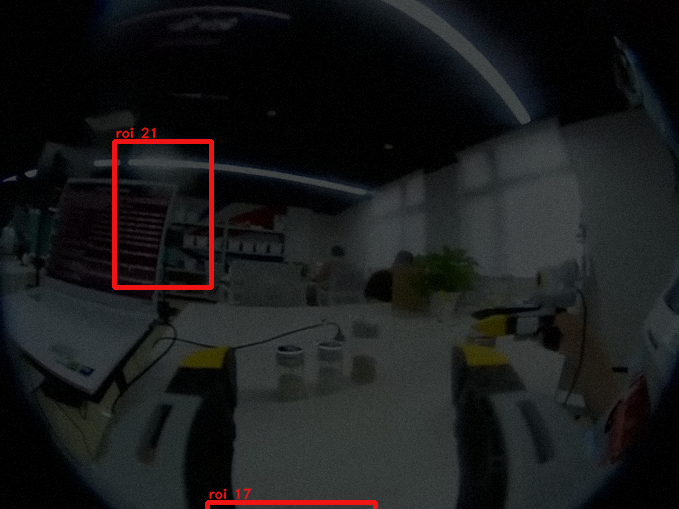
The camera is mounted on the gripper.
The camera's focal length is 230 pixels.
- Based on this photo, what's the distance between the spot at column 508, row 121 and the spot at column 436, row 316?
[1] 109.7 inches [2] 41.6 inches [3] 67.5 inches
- [1] 109.7 inches
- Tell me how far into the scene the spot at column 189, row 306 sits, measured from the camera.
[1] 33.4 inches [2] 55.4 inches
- [1] 33.4 inches
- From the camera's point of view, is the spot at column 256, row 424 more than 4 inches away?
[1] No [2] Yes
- [2] Yes
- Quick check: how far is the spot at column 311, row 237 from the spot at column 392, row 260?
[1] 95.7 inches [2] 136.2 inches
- [1] 95.7 inches
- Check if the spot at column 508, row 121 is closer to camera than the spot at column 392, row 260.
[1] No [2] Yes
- [2] Yes
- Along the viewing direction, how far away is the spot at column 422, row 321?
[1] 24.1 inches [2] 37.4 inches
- [2] 37.4 inches
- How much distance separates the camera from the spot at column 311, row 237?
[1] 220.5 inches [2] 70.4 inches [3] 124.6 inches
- [1] 220.5 inches
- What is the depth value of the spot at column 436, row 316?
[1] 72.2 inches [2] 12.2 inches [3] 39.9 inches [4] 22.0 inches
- [3] 39.9 inches
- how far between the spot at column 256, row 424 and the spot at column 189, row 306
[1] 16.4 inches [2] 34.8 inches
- [2] 34.8 inches
